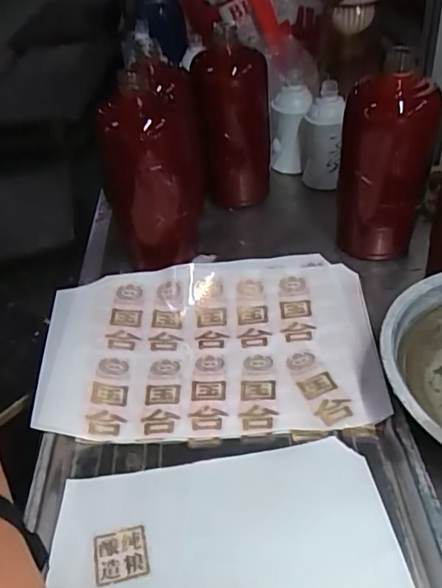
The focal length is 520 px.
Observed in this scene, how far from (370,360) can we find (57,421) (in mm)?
246

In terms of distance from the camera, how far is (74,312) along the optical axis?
1.567 feet

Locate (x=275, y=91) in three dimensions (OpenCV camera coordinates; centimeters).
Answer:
(7.8, -29.1, 74.7)

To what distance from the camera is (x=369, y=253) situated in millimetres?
552

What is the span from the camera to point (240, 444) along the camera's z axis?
382 mm

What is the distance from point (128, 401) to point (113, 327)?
86 millimetres

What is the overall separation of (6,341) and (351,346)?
58.8cm

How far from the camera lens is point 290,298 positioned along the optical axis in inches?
19.46

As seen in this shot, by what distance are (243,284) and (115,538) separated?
254mm

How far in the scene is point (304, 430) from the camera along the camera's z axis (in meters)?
0.386

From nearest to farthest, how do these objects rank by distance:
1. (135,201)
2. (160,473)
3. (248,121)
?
(160,473)
(135,201)
(248,121)

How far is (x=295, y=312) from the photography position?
48.0cm

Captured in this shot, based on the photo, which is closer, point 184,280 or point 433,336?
point 433,336

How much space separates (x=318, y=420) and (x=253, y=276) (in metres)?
0.168

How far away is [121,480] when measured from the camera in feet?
1.192

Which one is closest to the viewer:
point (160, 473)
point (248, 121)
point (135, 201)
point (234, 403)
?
point (160, 473)

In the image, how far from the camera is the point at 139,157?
464 millimetres

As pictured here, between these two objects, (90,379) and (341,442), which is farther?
(90,379)

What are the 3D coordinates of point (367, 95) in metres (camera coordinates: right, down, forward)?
(0.138, -0.186, 0.486)

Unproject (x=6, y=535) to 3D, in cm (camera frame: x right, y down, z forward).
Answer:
(-9.5, 10.7, 23.0)

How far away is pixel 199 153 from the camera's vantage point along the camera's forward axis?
626 millimetres

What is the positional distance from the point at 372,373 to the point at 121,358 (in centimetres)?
21.1

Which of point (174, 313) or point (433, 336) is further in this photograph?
point (174, 313)
